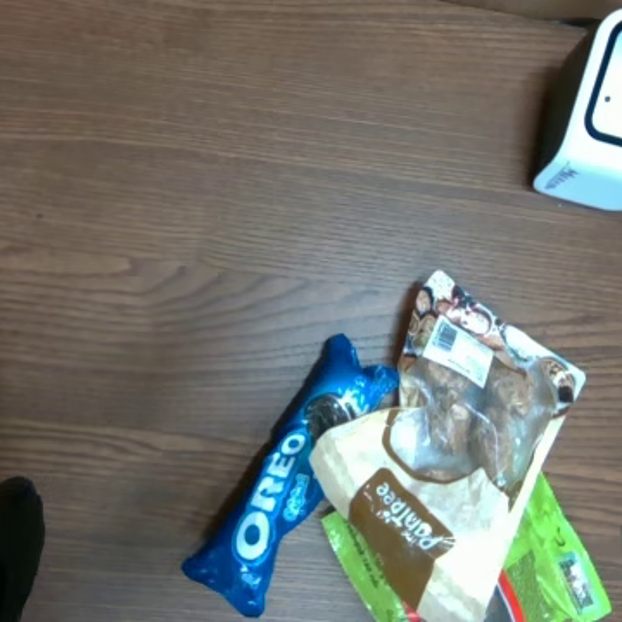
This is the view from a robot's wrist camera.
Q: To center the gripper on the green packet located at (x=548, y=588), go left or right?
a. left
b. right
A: b. right
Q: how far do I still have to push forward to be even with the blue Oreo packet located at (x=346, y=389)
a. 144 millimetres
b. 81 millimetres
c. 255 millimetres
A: c. 255 millimetres
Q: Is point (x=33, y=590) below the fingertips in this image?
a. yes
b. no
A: a. yes
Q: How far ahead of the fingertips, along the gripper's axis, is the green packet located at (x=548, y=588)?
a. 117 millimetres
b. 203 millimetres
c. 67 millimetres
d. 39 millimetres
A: b. 203 millimetres
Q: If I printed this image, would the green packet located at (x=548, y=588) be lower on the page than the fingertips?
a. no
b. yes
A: b. yes
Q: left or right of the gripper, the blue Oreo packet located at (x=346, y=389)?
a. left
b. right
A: b. right
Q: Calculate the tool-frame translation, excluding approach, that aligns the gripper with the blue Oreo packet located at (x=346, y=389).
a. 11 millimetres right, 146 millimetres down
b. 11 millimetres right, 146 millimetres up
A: a. 11 millimetres right, 146 millimetres down
